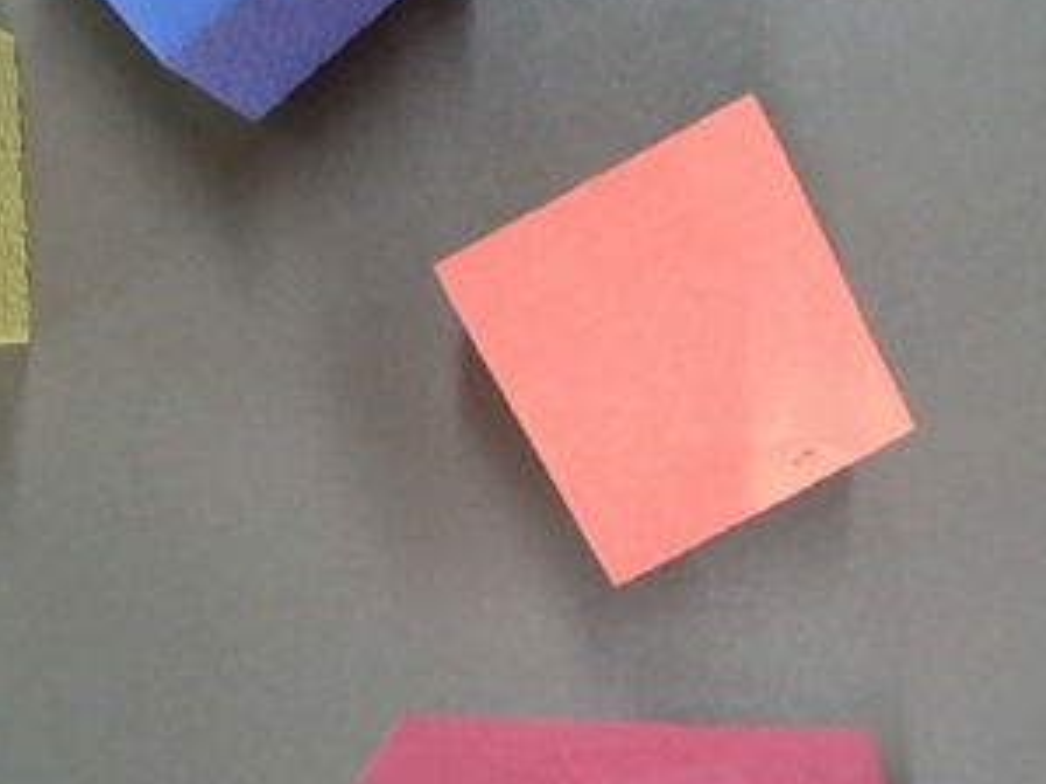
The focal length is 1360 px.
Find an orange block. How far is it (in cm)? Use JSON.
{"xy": [666, 323], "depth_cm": 22.5}
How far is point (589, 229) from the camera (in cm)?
22.2
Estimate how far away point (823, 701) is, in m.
0.30
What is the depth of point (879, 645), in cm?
29.9
